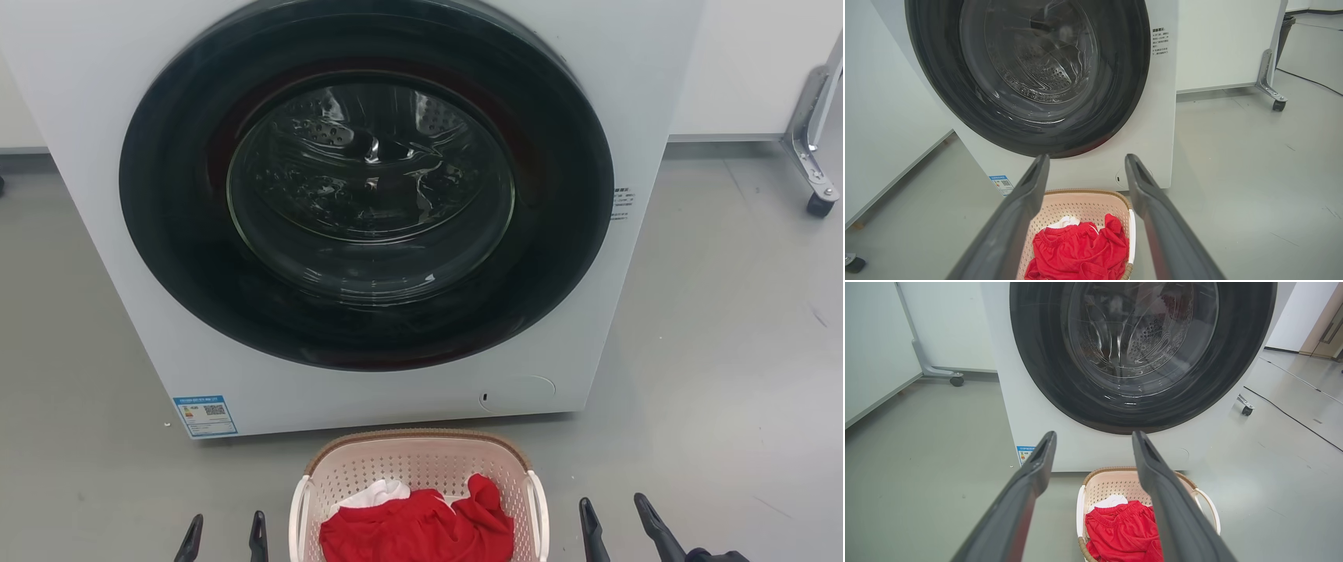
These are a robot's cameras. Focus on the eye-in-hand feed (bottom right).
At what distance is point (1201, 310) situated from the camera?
1.266ft

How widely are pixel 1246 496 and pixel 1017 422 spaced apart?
81.7cm

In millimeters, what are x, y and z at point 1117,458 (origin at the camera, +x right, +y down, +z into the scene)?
(78, 89, 611)

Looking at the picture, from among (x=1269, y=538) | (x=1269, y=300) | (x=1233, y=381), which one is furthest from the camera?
(x=1269, y=538)

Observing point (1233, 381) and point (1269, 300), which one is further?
point (1233, 381)

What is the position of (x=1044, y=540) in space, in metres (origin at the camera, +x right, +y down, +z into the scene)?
(-0.129, 0.284, 0.488)

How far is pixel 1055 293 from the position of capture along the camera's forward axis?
32.4 centimetres

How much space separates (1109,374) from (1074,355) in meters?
0.102

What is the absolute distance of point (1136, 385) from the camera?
48.1cm

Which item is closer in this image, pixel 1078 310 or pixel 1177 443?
pixel 1078 310

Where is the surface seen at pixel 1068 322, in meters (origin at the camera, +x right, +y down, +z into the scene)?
(-0.050, -0.213, 0.369)

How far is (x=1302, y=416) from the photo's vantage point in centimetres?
110.5

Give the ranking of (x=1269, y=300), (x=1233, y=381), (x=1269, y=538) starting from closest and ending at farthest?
(x=1269, y=300) → (x=1233, y=381) → (x=1269, y=538)

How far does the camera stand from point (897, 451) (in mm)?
631

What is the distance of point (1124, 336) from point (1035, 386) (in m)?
0.240

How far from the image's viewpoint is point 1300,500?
66.5 centimetres

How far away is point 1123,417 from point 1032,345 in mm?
263

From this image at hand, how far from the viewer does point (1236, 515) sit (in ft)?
2.010

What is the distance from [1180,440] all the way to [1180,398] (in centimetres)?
15.6

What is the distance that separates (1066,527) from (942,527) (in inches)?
12.58

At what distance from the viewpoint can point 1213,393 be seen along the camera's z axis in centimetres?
45.1

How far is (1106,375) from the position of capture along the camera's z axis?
46.8 cm

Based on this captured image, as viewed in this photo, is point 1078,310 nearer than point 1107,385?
Yes
